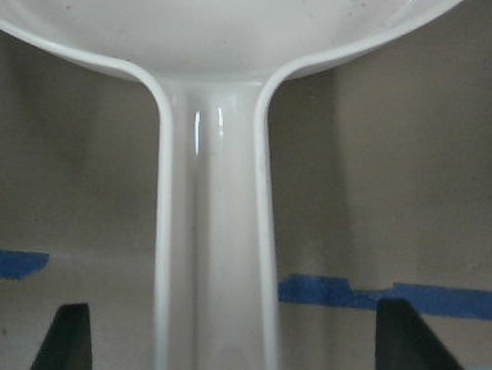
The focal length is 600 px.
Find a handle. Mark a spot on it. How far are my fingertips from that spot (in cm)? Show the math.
Where the fingertips would meet: pixel (229, 325), depth ≈ 16.0 cm
Handle: pixel (215, 284), depth ≈ 14.8 cm
Ahead = object depth − fingertip depth = 14.8 − 16.0 = -1.2 cm
Right of the fingertips ≈ -0.4 cm
Down from the fingertips ≈ -1.4 cm
Total distance = √(ahead² + right² + down²) = √((-1.2)² + (-0.4)² + (-1.4)²) = 1.9 cm
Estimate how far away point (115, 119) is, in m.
0.233
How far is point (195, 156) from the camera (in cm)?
15.9
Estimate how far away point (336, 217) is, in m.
0.220
